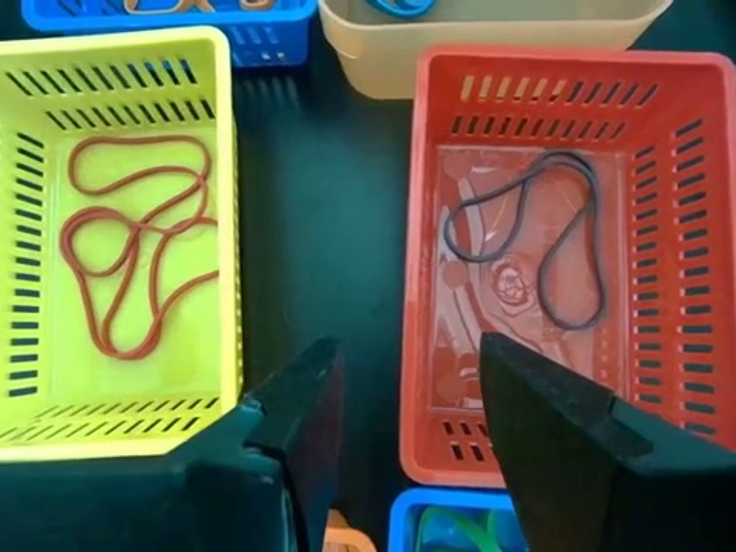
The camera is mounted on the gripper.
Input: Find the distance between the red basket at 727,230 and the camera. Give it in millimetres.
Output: 172 millimetres
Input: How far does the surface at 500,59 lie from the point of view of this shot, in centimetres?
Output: 17.9 centimetres
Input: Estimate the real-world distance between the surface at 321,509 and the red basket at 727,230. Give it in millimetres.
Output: 168 millimetres
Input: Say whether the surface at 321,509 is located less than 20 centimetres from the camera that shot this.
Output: Yes
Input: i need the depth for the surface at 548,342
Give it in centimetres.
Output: 21.9 centimetres
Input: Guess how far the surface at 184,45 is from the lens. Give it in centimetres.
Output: 18.5 centimetres
